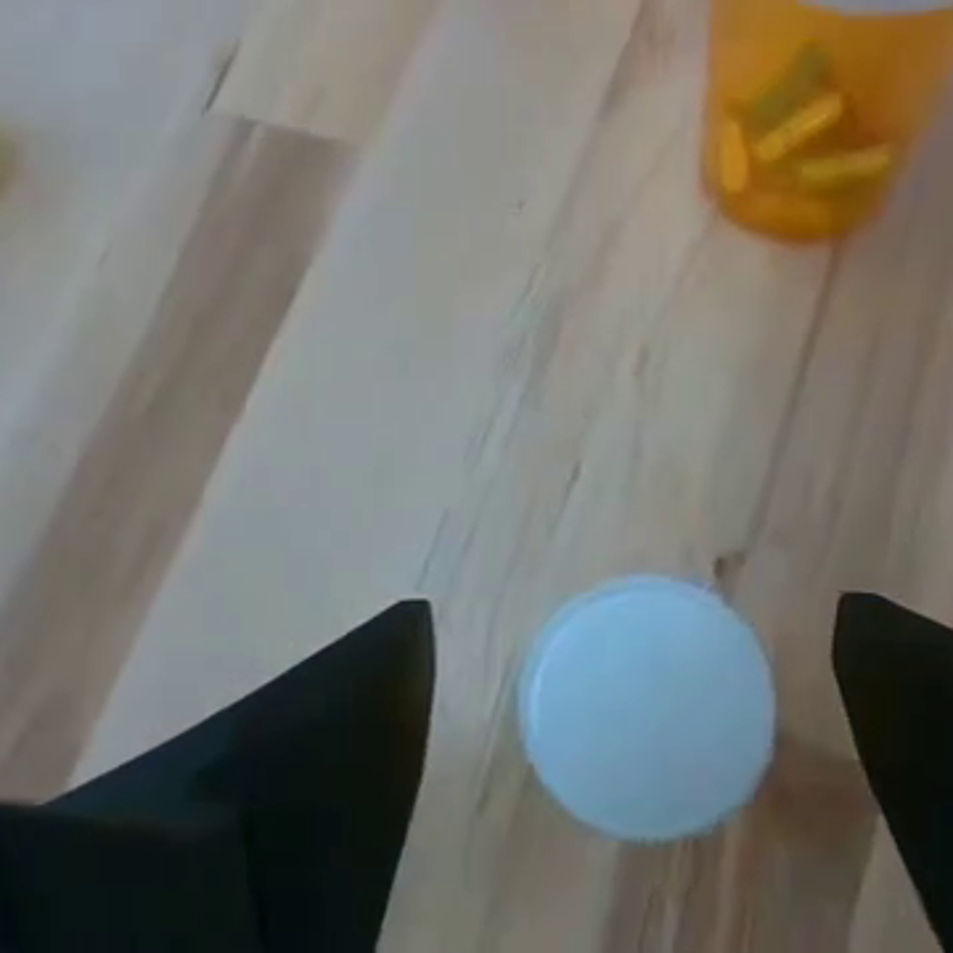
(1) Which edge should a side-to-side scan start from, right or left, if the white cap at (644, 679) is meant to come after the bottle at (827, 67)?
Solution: right
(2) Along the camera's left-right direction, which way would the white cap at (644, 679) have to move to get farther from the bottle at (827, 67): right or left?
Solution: left
